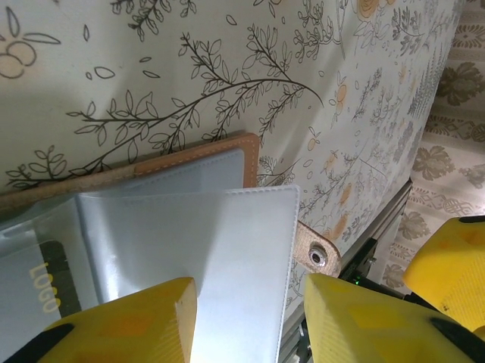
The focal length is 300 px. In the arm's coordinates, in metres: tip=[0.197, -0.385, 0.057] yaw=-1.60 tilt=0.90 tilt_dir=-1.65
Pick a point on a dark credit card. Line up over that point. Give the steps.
Dark credit card: pixel (45, 280)
Where the gripper would land: (229, 277)
Offset right in the picture: about -0.043 m
Offset up in the picture: about 0.020 m
Picture right, in the arm's axes = (cos(yaw), sin(yaw)) = (cos(-1.60), sin(-1.60)) = (-0.029, -1.000)
Picture up, in the arm's axes = (-sin(yaw), cos(yaw)) = (1.000, -0.029)
Move = offset right * picture right + offset up * picture up = -0.043 * (-0.029, -1.000) + 0.020 * (1.000, -0.029) = (0.021, 0.042) m
Goal = tip + move = (0.197, -0.385) + (0.021, 0.042) = (0.218, -0.343) m
Distance to move = sqrt(0.021^2 + 0.042^2) = 0.047 m
Lined up before the move (within 0.02 m)? 0.047 >= 0.02, so no
